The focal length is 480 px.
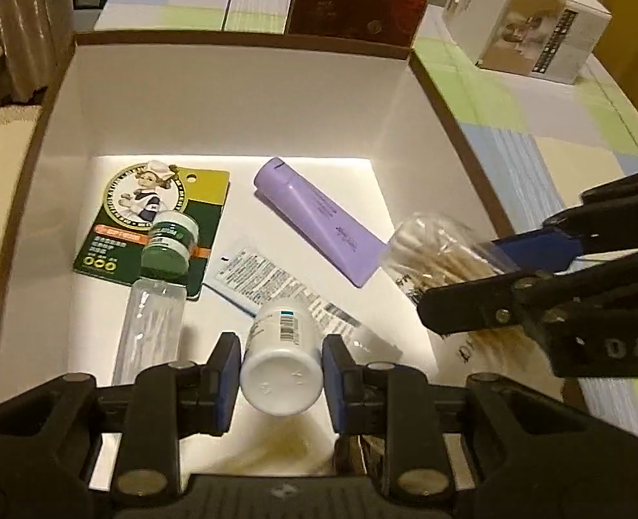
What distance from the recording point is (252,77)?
31.4 cm

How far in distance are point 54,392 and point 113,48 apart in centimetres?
26.1

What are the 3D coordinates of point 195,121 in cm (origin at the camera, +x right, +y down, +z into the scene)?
(-9.1, -10.1, 33.4)

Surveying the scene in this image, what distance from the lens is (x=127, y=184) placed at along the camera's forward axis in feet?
1.097

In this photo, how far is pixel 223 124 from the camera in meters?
0.343

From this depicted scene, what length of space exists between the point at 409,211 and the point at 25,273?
0.831 feet

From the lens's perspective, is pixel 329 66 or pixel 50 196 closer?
pixel 50 196

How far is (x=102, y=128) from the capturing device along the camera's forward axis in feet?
1.043

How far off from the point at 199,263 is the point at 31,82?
1356mm

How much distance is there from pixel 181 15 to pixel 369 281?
38.3 centimetres

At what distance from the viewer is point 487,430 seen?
3.11 inches

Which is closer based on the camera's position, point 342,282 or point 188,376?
point 188,376

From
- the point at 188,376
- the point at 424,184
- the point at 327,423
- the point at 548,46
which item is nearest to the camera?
the point at 188,376

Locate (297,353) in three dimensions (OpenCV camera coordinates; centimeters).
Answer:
(-0.6, 2.5, 12.5)

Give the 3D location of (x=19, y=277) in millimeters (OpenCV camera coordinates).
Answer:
(-139, 11, 194)

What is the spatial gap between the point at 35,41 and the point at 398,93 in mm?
1311

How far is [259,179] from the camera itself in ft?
1.111

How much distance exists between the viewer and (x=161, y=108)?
1.044 feet

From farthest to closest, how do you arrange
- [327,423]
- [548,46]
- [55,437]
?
[548,46]
[327,423]
[55,437]

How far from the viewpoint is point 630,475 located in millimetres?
56

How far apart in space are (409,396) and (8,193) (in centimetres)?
71.3

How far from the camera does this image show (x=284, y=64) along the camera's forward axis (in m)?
0.311

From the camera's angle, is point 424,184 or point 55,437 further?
point 424,184
